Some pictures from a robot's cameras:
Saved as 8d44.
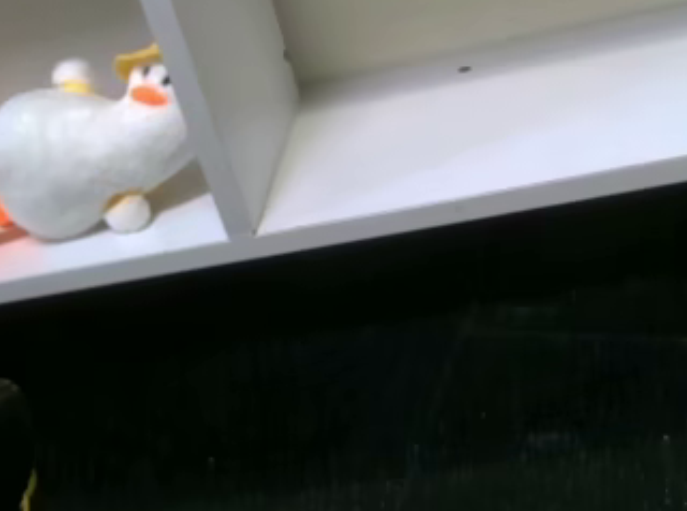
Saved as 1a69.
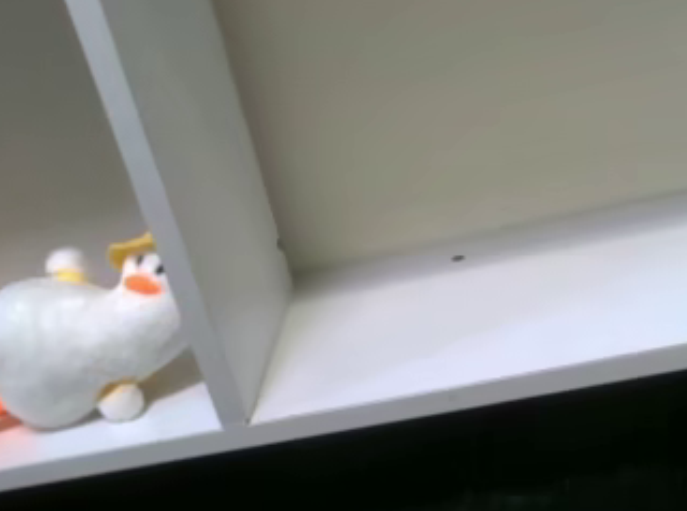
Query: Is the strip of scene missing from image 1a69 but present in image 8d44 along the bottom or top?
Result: bottom
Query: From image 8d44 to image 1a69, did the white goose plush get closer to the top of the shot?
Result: no
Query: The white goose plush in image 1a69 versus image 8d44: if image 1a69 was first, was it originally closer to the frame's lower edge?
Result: yes
